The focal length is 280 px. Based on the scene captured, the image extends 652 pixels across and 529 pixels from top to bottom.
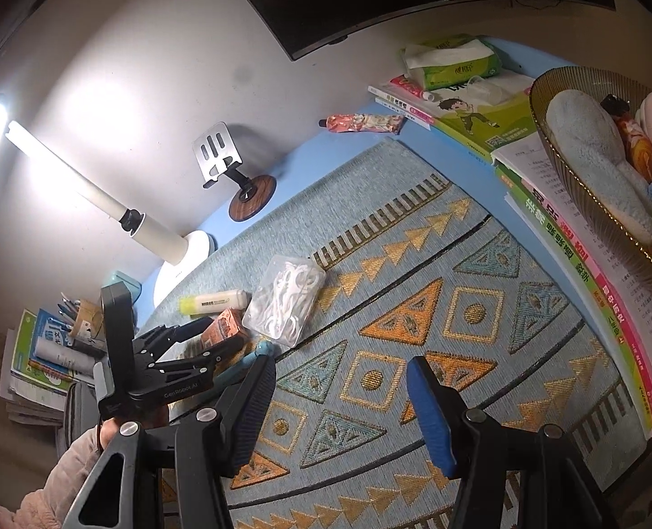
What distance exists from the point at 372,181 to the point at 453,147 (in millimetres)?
111

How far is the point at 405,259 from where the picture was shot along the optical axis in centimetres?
25.1

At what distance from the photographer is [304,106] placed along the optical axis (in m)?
0.40

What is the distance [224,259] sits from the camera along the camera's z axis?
0.36 meters

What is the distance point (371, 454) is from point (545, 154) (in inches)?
12.06

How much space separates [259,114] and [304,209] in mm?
191

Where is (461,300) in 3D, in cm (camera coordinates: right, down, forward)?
(11.1, 2.8, 20.7)

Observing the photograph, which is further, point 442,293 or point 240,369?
point 240,369

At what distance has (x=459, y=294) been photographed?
0.691 ft

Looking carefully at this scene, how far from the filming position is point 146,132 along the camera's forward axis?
329 mm

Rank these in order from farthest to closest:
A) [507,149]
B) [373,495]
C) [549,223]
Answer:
[507,149] → [549,223] → [373,495]

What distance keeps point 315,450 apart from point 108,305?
212mm

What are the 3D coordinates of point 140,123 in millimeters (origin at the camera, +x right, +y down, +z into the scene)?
(-285, -223, 316)

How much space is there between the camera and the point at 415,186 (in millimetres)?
289

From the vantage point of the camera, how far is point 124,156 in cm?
33.7

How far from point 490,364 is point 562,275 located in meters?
0.10

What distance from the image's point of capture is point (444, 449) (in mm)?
62

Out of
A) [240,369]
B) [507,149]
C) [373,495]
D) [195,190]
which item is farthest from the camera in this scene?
[195,190]

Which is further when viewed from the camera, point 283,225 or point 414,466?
point 283,225

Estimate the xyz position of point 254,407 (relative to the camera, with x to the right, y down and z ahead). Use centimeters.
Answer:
(-2.6, 5.0, 8.7)

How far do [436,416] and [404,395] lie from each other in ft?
0.44

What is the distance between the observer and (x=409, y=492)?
14.8cm
